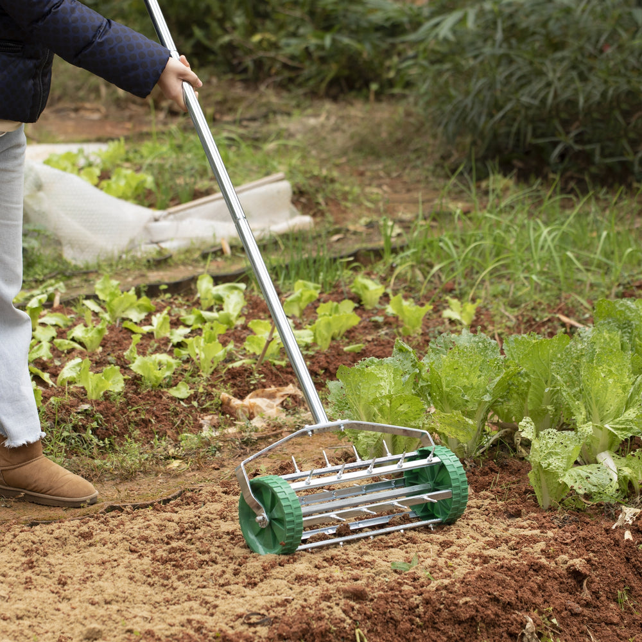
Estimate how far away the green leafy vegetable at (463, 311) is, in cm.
676.2
